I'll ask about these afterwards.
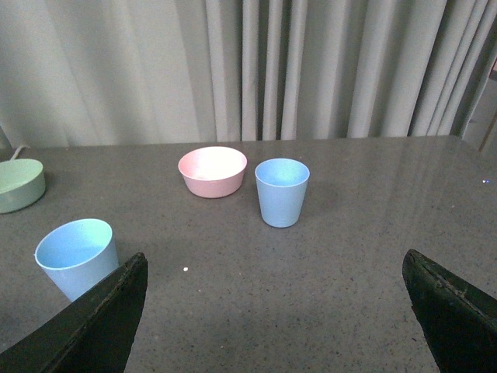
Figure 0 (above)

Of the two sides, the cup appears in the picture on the left.
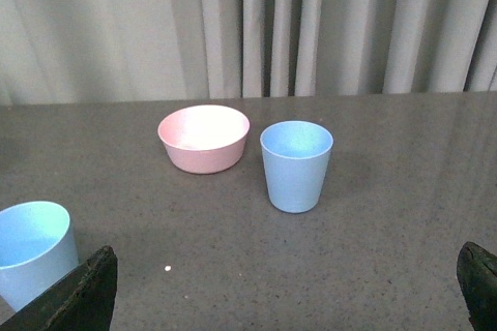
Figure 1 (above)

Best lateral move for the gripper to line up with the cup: left.
